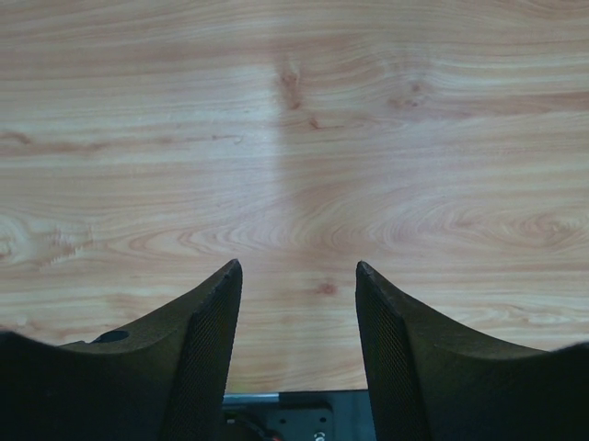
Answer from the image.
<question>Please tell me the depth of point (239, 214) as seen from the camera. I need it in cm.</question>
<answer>29 centimetres.</answer>
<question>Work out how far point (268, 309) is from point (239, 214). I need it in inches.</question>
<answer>I'd say 4 inches.</answer>
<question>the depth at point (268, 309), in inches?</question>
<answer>Close to 13 inches.</answer>
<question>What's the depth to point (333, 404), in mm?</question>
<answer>That's 360 millimetres.</answer>
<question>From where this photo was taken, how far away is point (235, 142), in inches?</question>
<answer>The depth is 11 inches.</answer>
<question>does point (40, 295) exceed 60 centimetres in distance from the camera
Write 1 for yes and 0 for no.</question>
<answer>0</answer>
